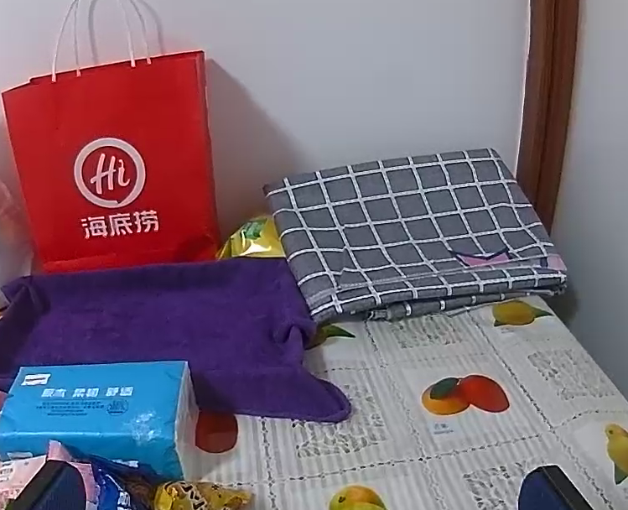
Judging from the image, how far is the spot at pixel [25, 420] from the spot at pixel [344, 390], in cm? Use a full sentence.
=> In the real scene, the spot at pixel [25, 420] and the spot at pixel [344, 390] are separated by 27.6 cm, point to point.
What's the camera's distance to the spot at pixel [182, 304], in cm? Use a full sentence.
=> The spot at pixel [182, 304] appears at a camera distance of 57.6 cm.
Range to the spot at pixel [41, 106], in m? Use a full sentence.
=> The camera is separated from the spot at pixel [41, 106] by 0.501 m.
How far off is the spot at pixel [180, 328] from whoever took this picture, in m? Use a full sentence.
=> The z-distance from the camera to the spot at pixel [180, 328] is 0.537 m.
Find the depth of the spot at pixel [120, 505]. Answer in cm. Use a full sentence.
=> In this image, the depth of the spot at pixel [120, 505] is roughly 28.7 cm.
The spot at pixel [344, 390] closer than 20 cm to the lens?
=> No
